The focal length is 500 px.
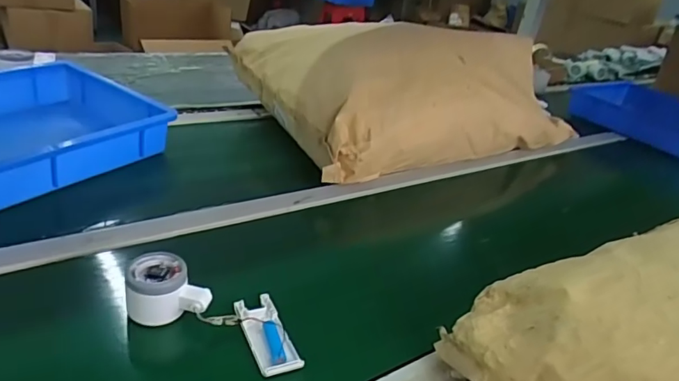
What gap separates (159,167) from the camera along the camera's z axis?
83.4cm

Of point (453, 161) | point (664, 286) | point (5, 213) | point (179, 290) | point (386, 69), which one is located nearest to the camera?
point (664, 286)

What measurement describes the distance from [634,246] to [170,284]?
1.470ft

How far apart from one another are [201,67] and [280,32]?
0.42m

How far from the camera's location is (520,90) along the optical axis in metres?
1.01

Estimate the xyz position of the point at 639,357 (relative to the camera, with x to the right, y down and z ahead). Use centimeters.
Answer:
(21.9, 12.2, 36.8)

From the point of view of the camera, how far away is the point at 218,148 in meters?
0.96

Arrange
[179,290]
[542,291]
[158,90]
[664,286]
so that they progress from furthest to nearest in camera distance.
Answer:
[158,90], [179,290], [542,291], [664,286]

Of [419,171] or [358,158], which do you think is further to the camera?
[419,171]

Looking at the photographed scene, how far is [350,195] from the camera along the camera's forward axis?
821 mm

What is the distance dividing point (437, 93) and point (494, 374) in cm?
54.2

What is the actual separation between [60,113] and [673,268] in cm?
88.8

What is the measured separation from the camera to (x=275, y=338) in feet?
1.63

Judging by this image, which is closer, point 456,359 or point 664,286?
point 664,286

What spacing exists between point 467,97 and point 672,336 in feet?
1.97

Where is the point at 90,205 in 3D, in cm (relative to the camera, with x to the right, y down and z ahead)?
(-37.5, 2.3, 76.2)

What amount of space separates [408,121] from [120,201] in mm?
477

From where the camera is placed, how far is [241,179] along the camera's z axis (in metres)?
0.93

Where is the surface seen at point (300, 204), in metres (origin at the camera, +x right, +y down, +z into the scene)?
(-0.058, 0.021, 0.744)

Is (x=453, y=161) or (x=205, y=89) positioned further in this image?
(x=205, y=89)

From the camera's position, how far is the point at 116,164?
0.76 metres

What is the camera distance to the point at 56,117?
0.84m

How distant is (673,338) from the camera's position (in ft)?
1.23
